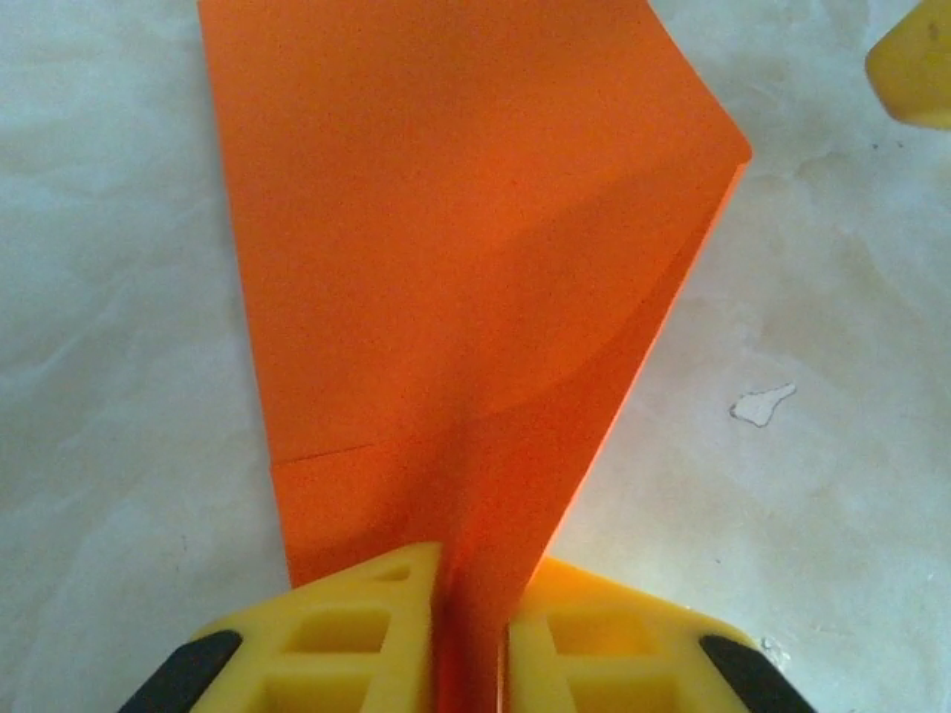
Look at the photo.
What forward distance along the tool axis separates the fingertips from the orange paper at pixel (477, 189)?
a) 2in b) 1in
-> a
Work out how much the end effector should move sideways and vertically to point at the orange paper at pixel (477, 189).
a) 0in right; 2in down b) 0in right; 2in up
-> b
